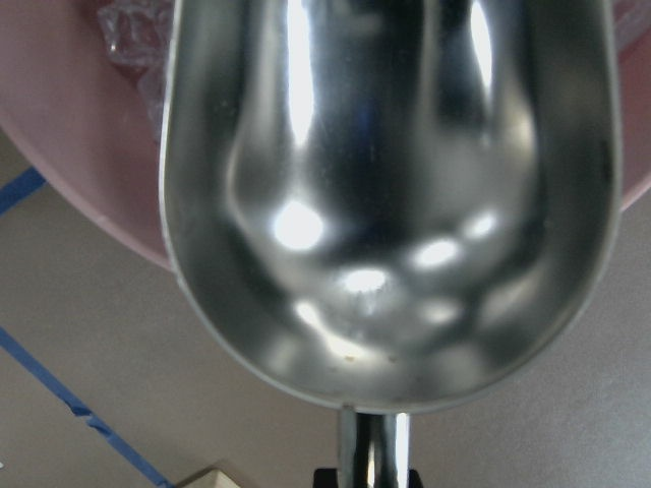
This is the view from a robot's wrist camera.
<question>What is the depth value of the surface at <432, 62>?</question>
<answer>0.118 m</answer>
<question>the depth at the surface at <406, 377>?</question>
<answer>0.108 m</answer>
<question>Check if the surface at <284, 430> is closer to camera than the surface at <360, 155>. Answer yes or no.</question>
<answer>No</answer>
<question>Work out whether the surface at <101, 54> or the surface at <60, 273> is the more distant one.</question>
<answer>The surface at <60, 273></answer>
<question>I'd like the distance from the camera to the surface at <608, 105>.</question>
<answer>0.116 m</answer>
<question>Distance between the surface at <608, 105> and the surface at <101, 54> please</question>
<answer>0.149 m</answer>
